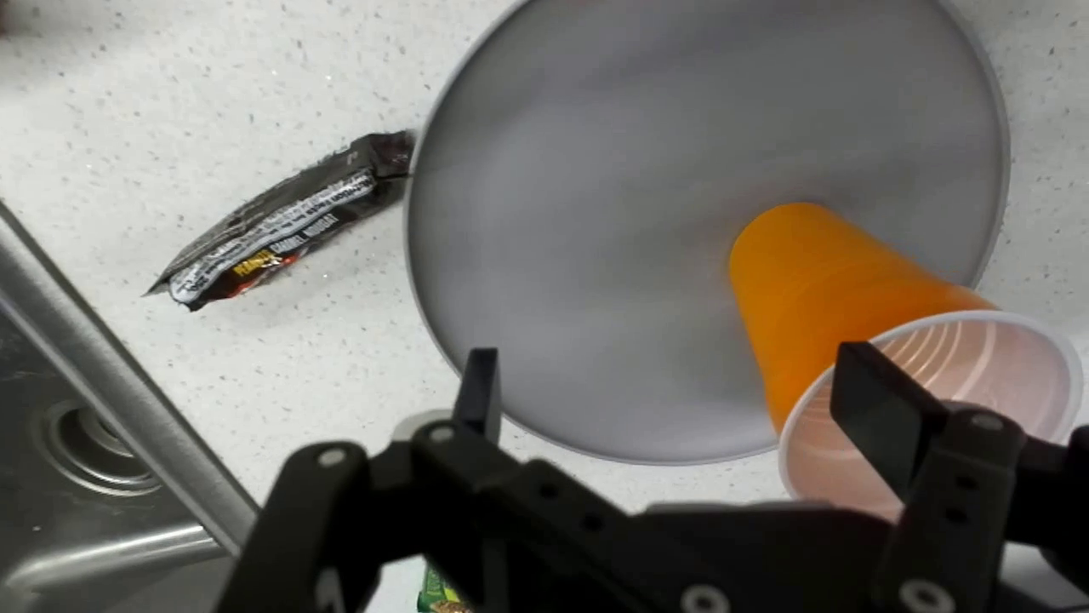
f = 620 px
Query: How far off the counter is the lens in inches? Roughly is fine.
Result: 11 inches.
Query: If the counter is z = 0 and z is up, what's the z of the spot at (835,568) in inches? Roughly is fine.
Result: 9 inches.
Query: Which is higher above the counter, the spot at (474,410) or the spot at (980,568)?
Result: The spot at (980,568).
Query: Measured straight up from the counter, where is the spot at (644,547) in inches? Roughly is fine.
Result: 9 inches.
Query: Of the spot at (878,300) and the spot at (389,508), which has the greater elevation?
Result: The spot at (389,508).
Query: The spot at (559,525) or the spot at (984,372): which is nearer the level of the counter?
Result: The spot at (984,372).
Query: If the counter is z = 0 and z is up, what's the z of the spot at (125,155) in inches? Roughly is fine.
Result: 0 inches.
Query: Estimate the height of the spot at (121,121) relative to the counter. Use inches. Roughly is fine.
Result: 0 inches.
